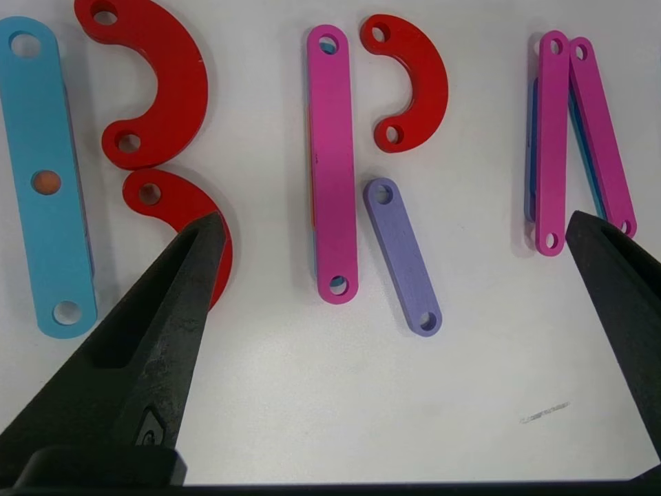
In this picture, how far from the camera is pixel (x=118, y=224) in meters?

0.194 metres

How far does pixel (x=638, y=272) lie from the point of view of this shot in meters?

0.092 metres

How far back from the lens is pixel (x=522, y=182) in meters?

0.257 metres

